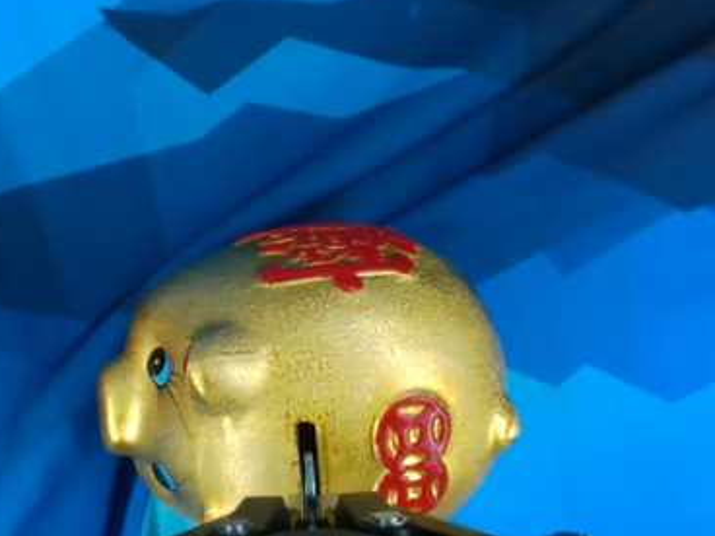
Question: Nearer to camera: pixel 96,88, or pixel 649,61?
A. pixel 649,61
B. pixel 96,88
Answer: B

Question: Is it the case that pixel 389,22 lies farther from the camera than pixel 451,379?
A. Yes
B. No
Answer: A

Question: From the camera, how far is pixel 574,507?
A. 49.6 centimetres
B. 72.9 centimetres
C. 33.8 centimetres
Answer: A

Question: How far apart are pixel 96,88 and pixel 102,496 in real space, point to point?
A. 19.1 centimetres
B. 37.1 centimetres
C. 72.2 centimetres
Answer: A

